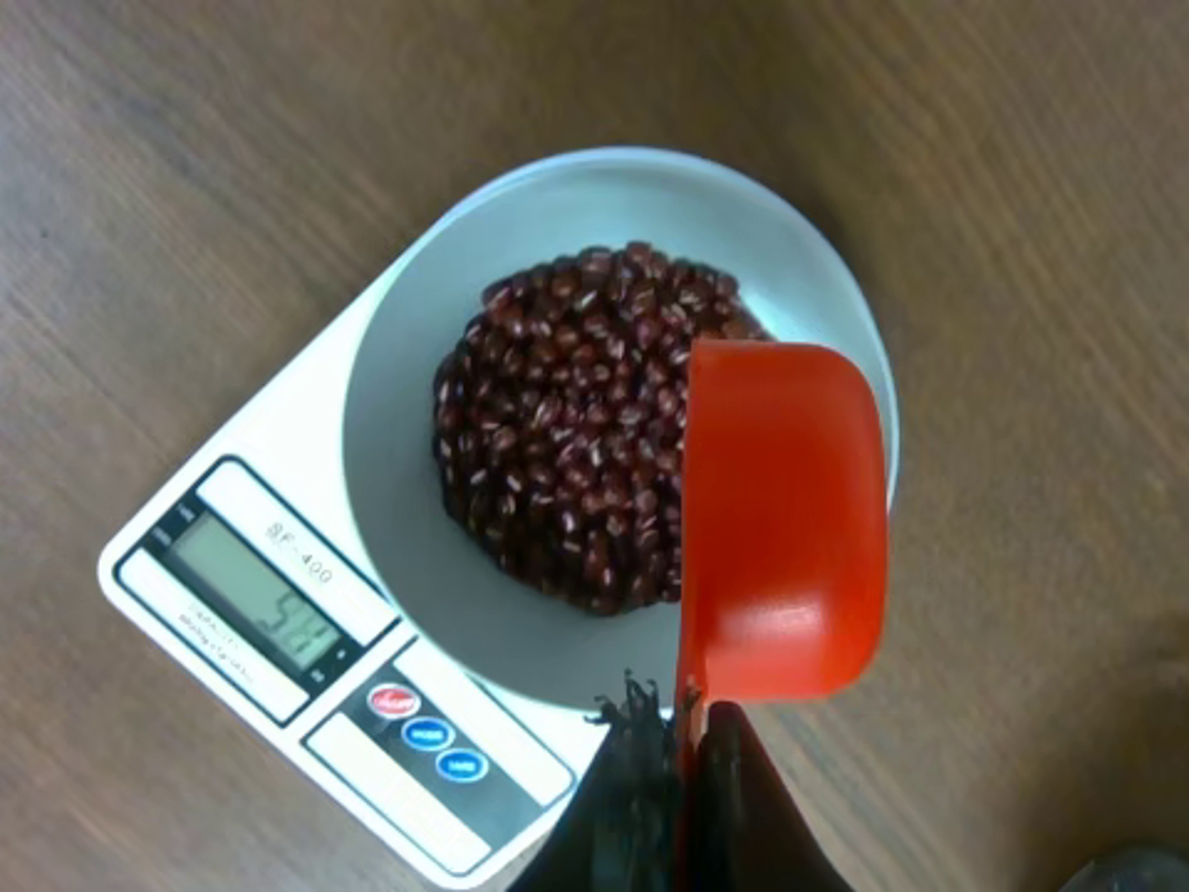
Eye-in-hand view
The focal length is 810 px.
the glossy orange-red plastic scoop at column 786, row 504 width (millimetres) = 27
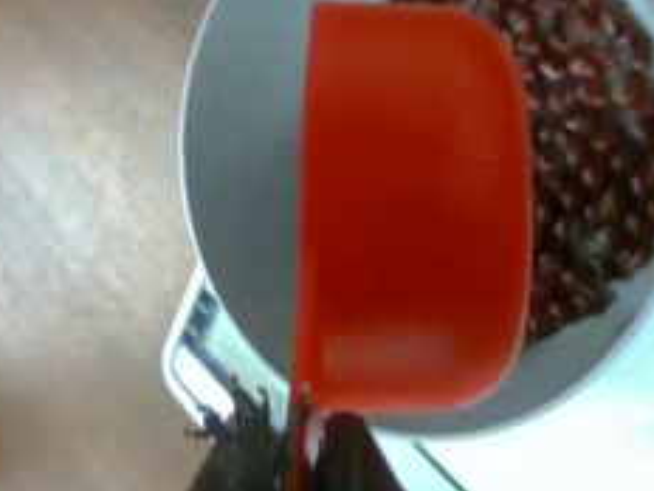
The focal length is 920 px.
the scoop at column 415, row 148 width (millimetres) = 27
